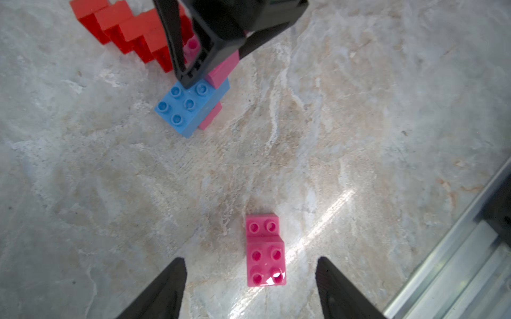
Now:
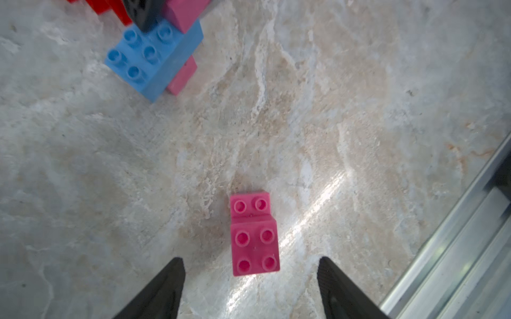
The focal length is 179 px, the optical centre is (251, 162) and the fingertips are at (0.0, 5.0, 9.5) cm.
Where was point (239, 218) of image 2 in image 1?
[253, 237]
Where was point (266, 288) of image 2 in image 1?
[273, 299]
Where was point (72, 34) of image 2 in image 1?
[124, 79]
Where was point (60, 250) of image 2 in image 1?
[104, 255]
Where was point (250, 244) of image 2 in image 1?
[262, 261]
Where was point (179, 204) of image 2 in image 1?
[202, 221]
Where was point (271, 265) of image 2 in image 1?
[279, 280]
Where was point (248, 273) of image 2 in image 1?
[259, 286]
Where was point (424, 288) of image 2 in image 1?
[416, 309]
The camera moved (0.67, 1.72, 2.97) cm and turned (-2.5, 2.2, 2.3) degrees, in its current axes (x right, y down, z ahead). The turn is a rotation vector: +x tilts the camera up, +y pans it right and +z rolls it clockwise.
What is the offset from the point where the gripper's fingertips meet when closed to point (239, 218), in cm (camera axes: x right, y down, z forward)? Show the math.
Match in image 1: (253, 237)
Lens distortion: small, but non-square pixels can throw off triangulation
Estimated depth ≈ 12.9 cm
Right of the camera ≈ -0.9 cm
Down from the camera ≈ 3.8 cm
From the fingertips = (right, down, depth) - fingertips = (-0.9, 3.8, 12.9) - (0.0, 5.0, 9.5) = (-0.9, -1.2, 3.4) cm
Between the fingers? no
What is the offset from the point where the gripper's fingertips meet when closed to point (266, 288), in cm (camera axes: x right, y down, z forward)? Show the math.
Match in image 1: (273, 299)
Lens distortion: small
Corrected for the turn = (273, 299) rotated by (2.5, -2.2, -2.3) degrees = (271, 286)
Shift in x = 271 - 266 = 5 px, too small to triangulate
Estimated depth ≈ 15.4 cm
Right of the camera ≈ 1.3 cm
Down from the camera ≈ 10.2 cm
From the fingertips = (right, down, depth) - fingertips = (1.3, 10.2, 15.4) - (0.0, 5.0, 9.5) = (1.3, 5.2, 5.9) cm
Between the fingers? no
